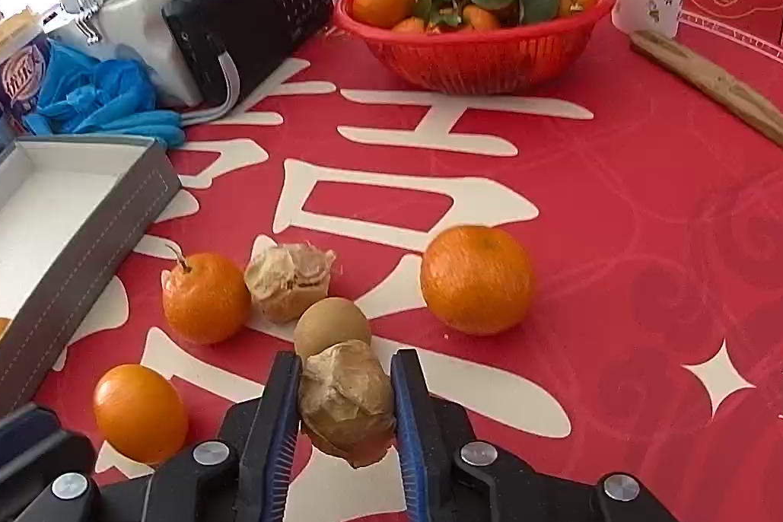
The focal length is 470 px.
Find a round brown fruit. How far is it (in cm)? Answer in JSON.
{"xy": [332, 325], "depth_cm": 14.7}
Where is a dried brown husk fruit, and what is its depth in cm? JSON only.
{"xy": [346, 401], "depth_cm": 10.2}
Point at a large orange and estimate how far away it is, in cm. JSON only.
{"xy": [477, 279], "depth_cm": 13.4}
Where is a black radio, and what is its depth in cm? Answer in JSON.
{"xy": [259, 17], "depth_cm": 30.2}
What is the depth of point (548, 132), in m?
0.213
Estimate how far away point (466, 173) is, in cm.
20.9
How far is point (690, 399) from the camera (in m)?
0.114
